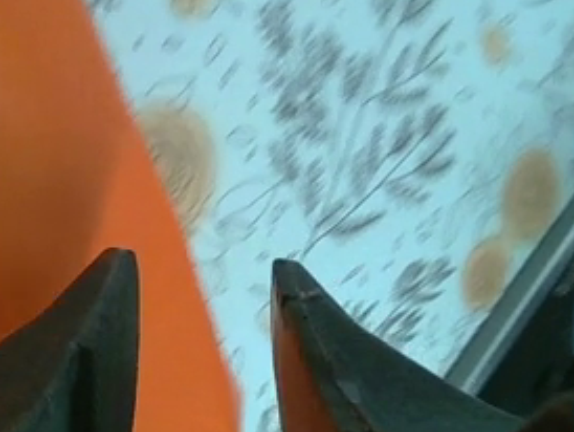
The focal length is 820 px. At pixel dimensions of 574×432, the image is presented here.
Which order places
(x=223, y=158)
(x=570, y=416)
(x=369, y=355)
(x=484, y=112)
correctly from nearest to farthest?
(x=570, y=416) < (x=369, y=355) < (x=223, y=158) < (x=484, y=112)

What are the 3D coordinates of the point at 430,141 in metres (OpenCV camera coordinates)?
(0.052, -0.027, 0.306)

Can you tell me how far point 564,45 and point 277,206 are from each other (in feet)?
0.54

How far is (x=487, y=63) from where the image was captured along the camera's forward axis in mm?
320

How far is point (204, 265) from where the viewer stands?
246 millimetres

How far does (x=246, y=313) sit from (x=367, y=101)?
0.272ft

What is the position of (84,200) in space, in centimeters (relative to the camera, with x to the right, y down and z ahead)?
(-5.4, -0.4, 21.3)

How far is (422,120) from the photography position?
0.986 feet

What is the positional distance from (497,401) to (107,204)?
0.653 feet

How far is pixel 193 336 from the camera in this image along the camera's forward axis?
24.3 centimetres

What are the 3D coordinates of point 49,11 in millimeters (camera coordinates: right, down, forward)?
(-60, -52, 200)

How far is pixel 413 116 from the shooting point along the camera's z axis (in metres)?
0.30

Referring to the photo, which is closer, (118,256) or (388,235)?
(118,256)

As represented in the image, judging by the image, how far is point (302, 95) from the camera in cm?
26.2

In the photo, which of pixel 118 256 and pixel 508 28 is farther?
pixel 508 28

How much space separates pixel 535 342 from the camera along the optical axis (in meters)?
0.35

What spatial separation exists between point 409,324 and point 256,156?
0.10 m

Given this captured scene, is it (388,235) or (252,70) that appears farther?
(388,235)

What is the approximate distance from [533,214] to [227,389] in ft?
0.54

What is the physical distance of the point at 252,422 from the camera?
0.27 metres

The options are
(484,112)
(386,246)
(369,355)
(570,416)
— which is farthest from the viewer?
(484,112)

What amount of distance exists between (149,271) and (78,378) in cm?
14.0

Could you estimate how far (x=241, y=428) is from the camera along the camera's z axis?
10.46 inches
